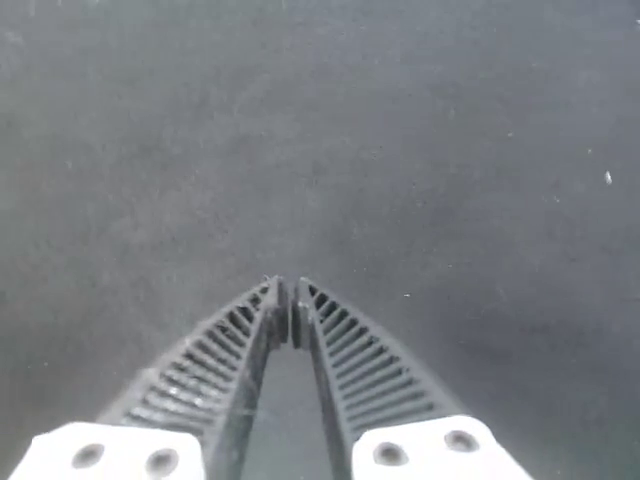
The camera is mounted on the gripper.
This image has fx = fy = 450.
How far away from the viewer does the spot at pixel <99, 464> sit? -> Roughly 7.2cm
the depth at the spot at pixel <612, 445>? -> Roughly 15.7cm
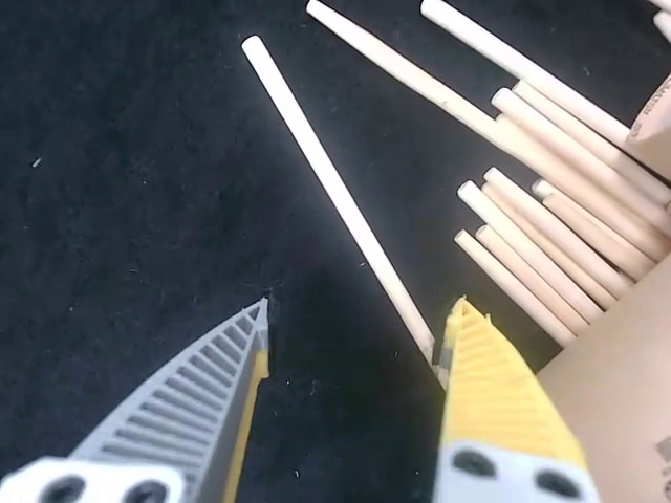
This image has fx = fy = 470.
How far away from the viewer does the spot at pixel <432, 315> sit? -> Roughly 14.9cm
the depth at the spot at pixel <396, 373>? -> Roughly 15.0cm
